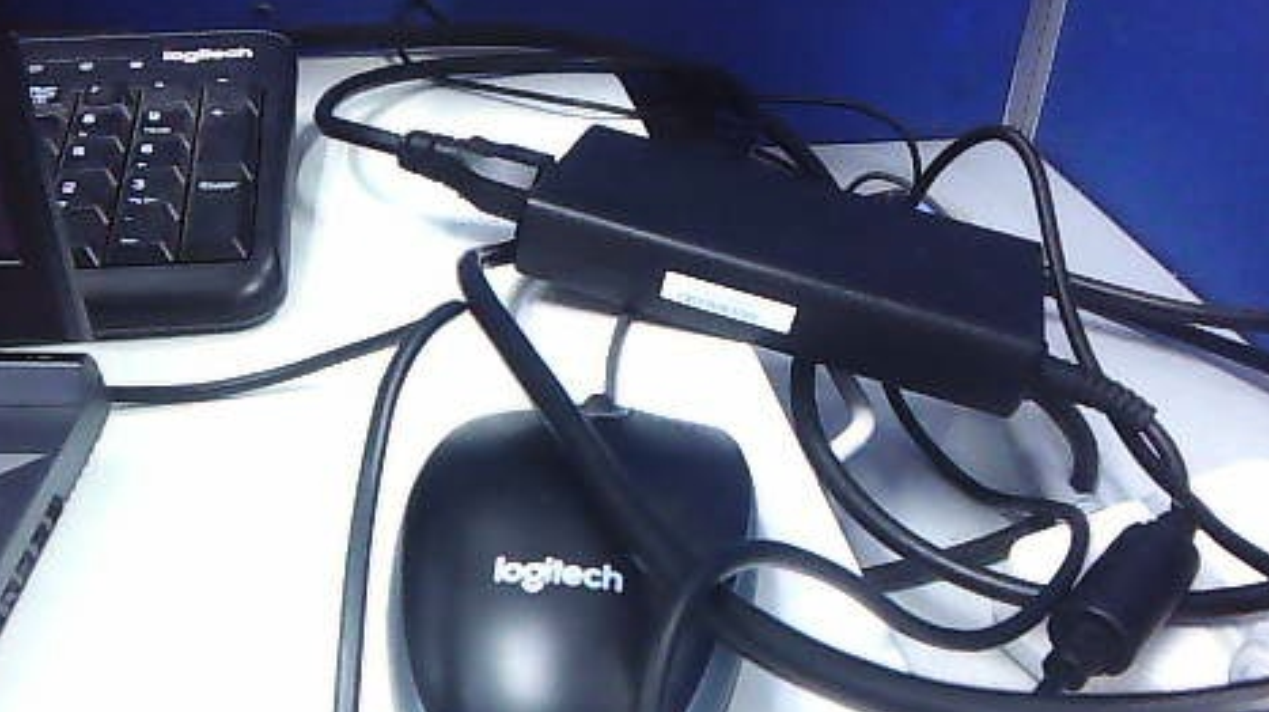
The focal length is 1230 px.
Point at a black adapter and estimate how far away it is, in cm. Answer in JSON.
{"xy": [680, 235], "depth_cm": 30.4}
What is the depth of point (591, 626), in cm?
18.0
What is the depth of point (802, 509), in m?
0.247
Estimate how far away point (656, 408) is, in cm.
28.2
